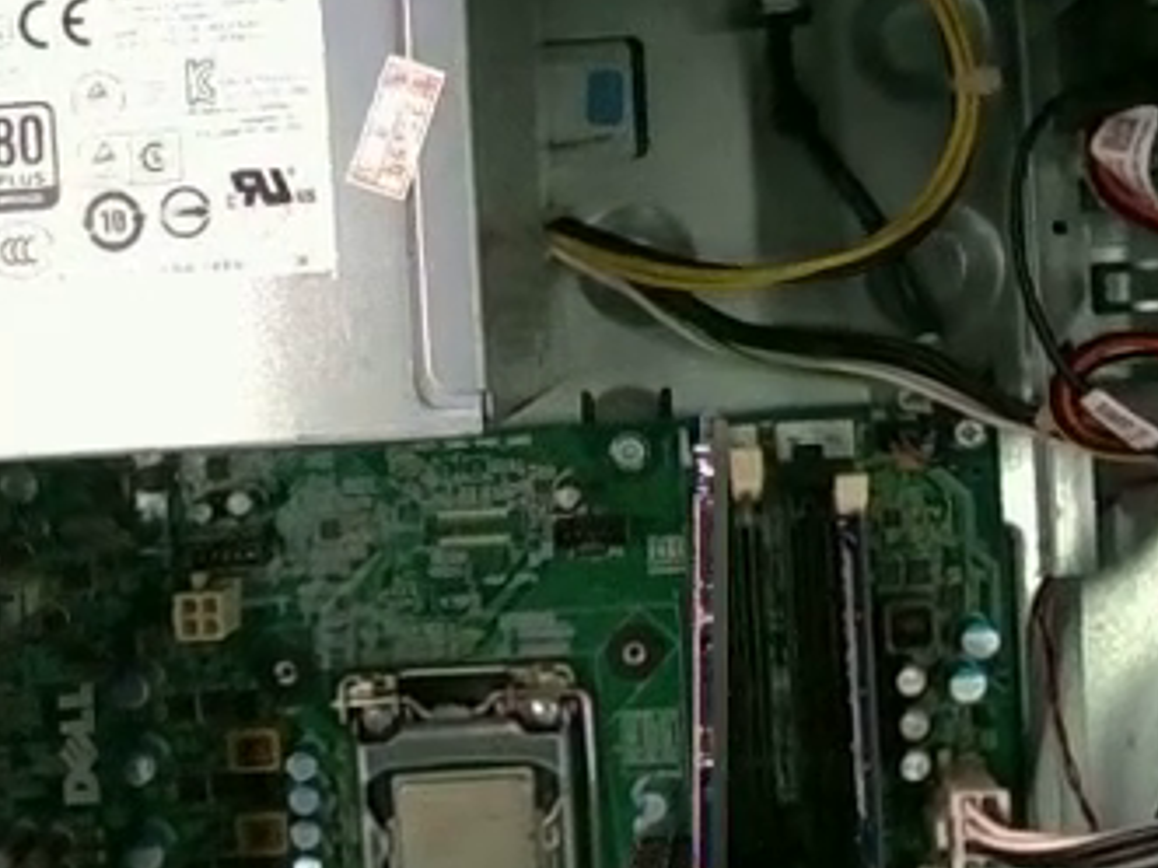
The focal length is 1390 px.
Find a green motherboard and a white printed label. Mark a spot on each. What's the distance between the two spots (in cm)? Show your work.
Green motherboard: at (299, 726), depth ≈ 29.6 cm
White printed label: at (386, 166), depth ≈ 15.5 cm
Difference in the image plane ≈ 11.0 cm
Depth difference = 29.6 - 15.5 = 14.1 cm
Total distance = sqrt(difference in the image plane^2 + depth difference^2) = sqrt(11.0^2 + 14.1^2) = 17.9 cm
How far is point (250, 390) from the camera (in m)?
0.155
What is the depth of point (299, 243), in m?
0.155
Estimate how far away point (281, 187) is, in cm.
15.5
